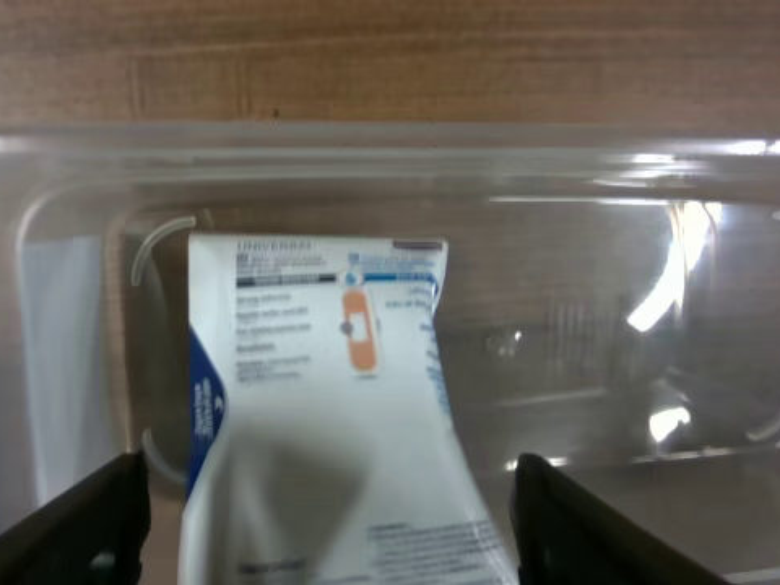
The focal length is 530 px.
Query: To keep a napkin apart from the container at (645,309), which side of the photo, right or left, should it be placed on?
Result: Left.
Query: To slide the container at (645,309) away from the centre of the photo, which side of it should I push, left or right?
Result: Left.
